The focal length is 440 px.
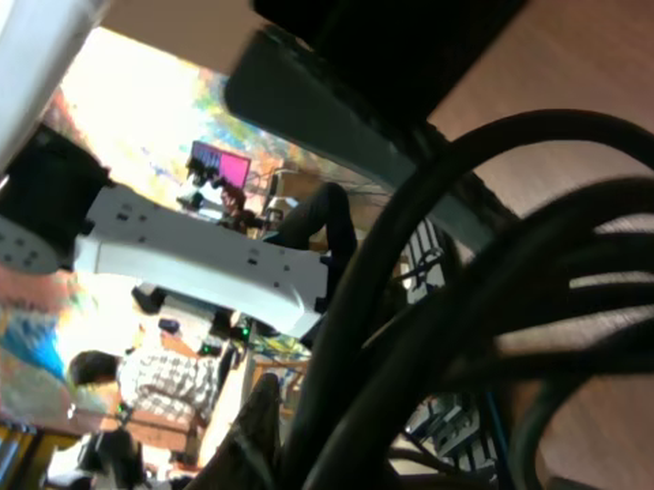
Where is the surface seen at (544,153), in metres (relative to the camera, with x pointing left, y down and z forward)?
(-0.202, -0.086, 0.422)

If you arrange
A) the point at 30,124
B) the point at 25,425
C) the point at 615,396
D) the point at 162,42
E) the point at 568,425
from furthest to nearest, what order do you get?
the point at 25,425 > the point at 162,42 > the point at 568,425 > the point at 615,396 > the point at 30,124

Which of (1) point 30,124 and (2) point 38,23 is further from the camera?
(1) point 30,124

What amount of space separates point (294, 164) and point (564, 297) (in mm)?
2681

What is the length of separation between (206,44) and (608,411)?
813 mm

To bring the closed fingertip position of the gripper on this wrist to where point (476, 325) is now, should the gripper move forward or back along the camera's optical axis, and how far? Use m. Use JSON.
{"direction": "back", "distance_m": 0.024}

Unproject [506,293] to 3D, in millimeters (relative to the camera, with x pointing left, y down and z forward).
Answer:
(-29, 8, 72)

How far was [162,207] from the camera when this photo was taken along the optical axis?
351 mm

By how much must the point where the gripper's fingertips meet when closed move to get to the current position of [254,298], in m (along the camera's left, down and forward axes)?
(0.053, 0.009, 0.258)

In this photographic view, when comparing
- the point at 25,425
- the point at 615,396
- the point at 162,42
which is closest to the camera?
the point at 615,396

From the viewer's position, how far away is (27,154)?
30.5cm

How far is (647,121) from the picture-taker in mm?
325

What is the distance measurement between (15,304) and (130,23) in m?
3.06

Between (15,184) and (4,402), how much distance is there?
4116 mm

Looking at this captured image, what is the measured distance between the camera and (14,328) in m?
3.13

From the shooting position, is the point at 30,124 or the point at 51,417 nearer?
the point at 30,124

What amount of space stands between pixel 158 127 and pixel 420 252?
8.019 ft

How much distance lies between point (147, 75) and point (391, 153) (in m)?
2.71

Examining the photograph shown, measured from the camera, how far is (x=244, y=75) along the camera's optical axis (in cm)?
9.9

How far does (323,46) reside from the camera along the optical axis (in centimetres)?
11.7

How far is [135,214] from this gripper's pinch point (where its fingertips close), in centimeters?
28.7

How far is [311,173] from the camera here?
2712 mm

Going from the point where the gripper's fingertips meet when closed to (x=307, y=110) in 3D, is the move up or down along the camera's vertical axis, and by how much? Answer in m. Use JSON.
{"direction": "up", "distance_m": 0.063}

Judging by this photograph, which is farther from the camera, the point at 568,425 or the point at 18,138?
the point at 568,425

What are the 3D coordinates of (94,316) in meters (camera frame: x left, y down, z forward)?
(1.672, 0.515, 3.088)

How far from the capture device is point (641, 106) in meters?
0.34

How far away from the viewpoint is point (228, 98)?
10.2 cm
